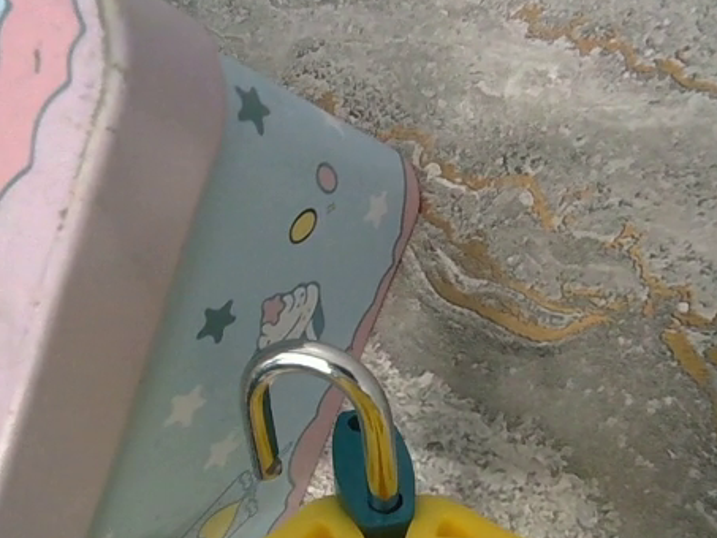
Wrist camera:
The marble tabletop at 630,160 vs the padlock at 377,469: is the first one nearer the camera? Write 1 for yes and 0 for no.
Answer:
0
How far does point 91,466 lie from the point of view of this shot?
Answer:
Around 7.5 cm
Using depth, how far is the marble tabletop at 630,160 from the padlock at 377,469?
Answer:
Around 6.8 cm
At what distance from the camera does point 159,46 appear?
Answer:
Around 6.6 cm
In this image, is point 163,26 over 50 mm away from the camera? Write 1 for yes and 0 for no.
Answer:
1
